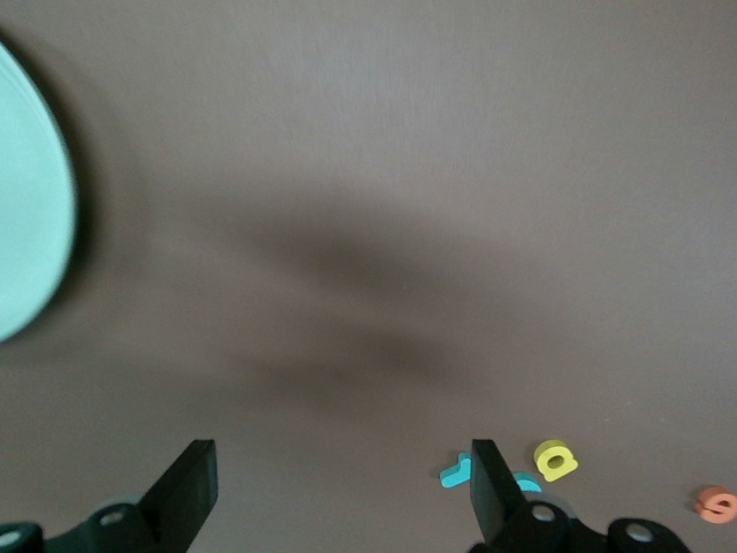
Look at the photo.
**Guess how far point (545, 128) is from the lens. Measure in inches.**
9.7

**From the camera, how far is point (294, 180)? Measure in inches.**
9.9

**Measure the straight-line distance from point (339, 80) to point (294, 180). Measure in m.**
0.059

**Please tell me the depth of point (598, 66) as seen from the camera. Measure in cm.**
23.9

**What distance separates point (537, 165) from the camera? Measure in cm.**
25.2

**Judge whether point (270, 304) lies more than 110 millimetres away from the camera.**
yep

